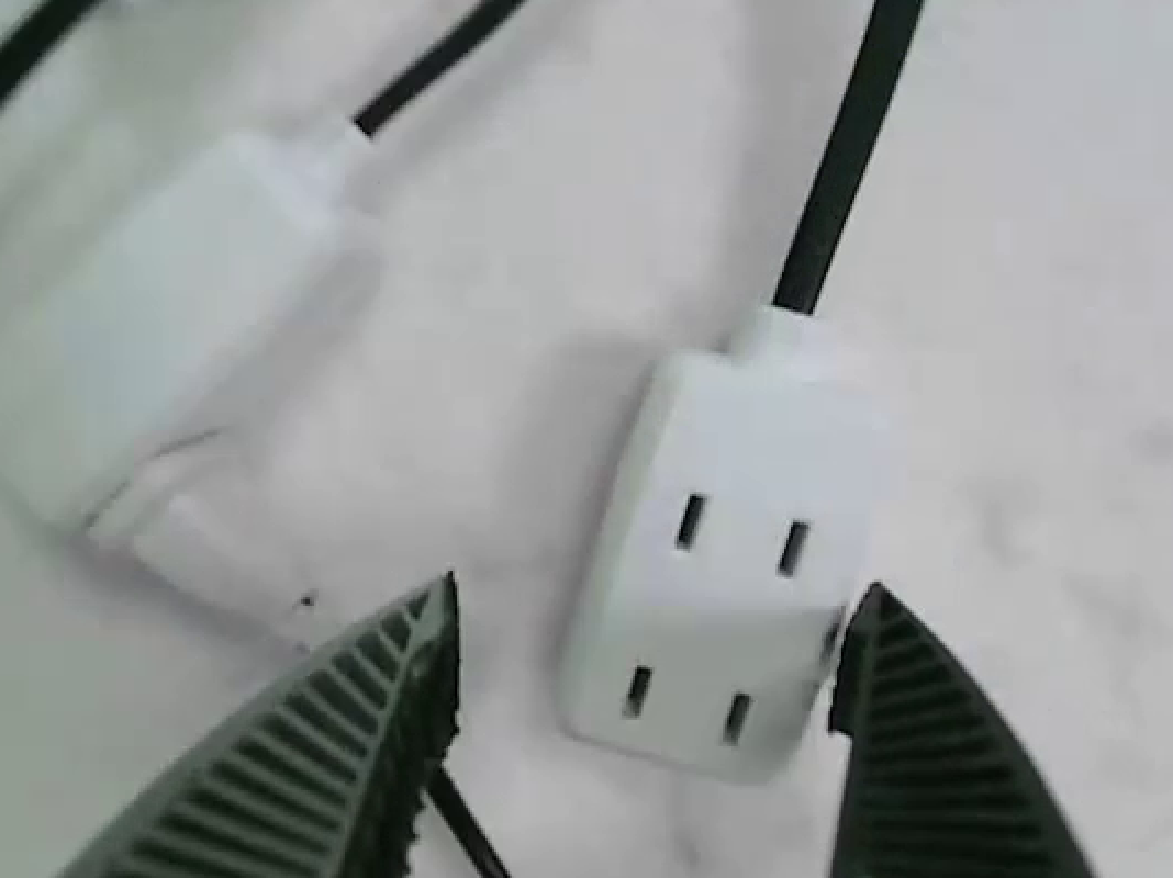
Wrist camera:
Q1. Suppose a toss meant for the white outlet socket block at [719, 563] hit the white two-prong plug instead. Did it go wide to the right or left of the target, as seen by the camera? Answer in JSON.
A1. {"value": "left"}

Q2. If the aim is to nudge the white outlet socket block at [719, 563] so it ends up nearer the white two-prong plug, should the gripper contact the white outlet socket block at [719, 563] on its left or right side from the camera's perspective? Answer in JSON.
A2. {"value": "right"}

